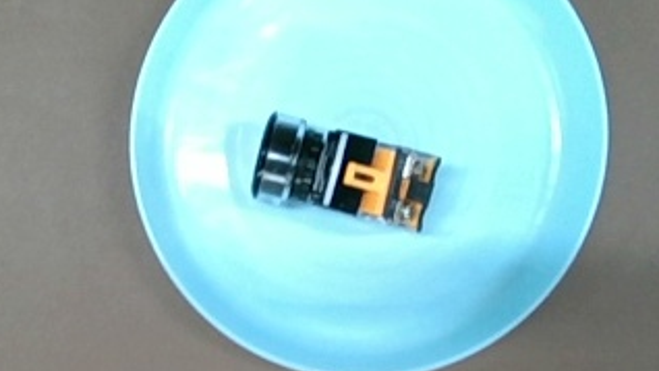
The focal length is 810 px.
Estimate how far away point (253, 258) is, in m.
0.334
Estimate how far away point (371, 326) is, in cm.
33.3
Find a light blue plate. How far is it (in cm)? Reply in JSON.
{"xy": [394, 21], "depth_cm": 32.1}
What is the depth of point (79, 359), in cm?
34.7
